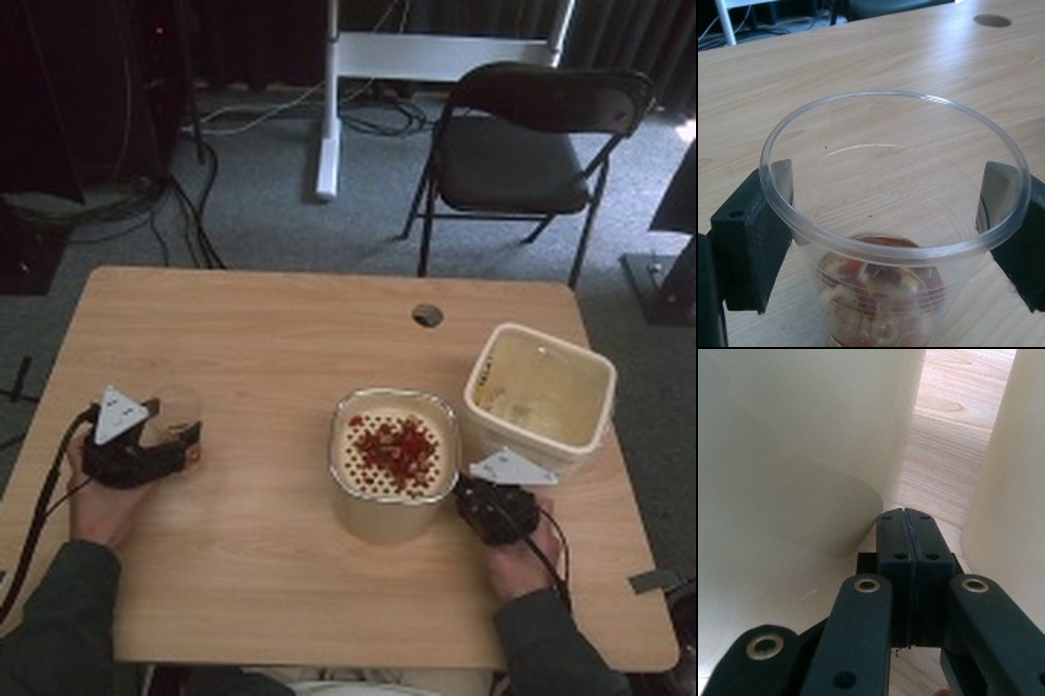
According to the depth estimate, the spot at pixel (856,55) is 34.7 cm from the camera.
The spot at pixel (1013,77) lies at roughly 32.0 cm from the camera.
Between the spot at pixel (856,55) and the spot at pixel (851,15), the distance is 71.2 cm.
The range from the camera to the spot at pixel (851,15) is 96.2 cm.
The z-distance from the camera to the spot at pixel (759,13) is 185.0 cm.
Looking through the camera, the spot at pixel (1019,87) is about 30.6 cm away.
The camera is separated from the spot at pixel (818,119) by 11.0 cm.
